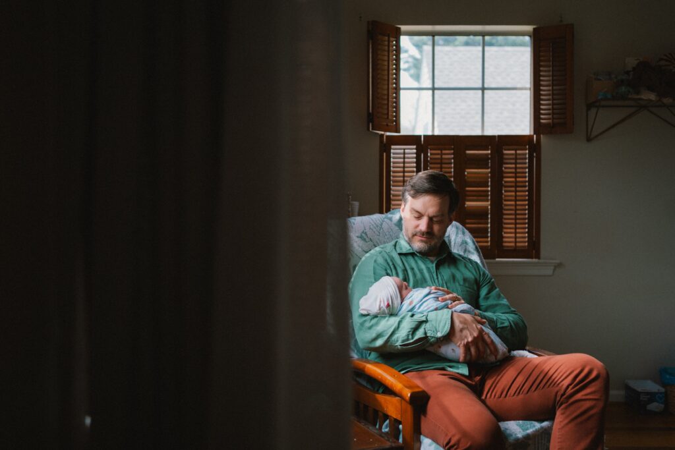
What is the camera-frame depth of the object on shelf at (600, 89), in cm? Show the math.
Edge pixels: (585, 87), (614, 87)
Real size parallel to the image plane ≈ 16.3 cm
Apparent size = 614 - 585 = 29 px
Focal length ≈ 560 px
Depth = focal length × real size / apparent size = 560 × 16.3 / 29 = 314.8 cm
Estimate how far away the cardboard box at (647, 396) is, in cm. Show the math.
Edge pixels: (625, 396), (665, 396)
Real size parallel to the image plane ≈ 22.8 cm
Apparent size = 665 - 625 = 40 px
Depth = focal length × real size / apparent size = 560 × 22.8 / 40 = 319.2 cm
